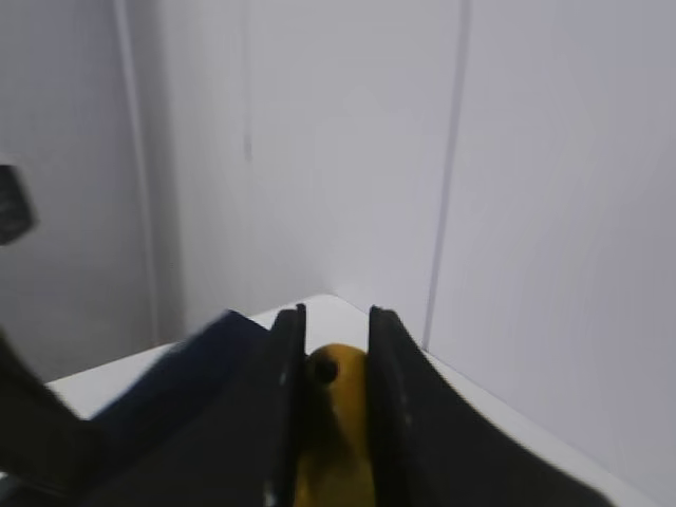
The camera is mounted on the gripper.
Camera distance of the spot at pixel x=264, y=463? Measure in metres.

Around 0.064 metres.

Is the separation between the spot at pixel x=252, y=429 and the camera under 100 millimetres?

Yes

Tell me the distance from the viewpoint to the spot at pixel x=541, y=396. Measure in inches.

It's 21.6 inches away.

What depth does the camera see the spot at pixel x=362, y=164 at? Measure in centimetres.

Around 67.2 centimetres.

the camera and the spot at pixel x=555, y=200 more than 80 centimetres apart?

No

